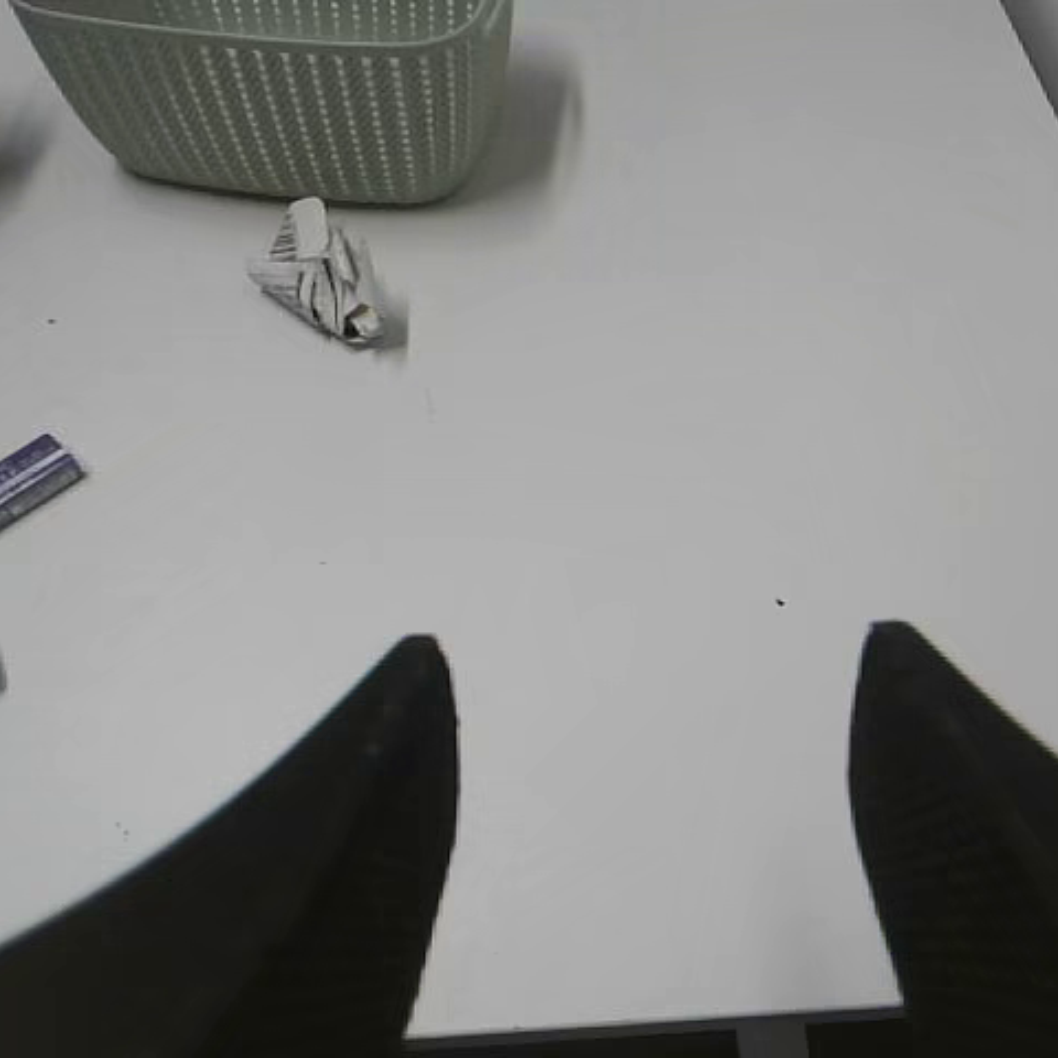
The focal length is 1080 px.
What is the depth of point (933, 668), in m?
0.106
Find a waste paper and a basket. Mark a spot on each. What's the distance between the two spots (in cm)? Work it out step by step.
Waste paper: pixel (318, 274), depth ≈ 45.8 cm
Basket: pixel (294, 100), depth ≈ 45.0 cm
Gap across the image ≈ 7.1 cm
Depth gap = 45.8 - 45.0 = 0.8 cm
Total distance = √(gap across the image² + depth gap²) = √(7.1² + 0.8²) = 7.1 cm
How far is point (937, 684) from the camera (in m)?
0.103
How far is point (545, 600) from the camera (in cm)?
37.8
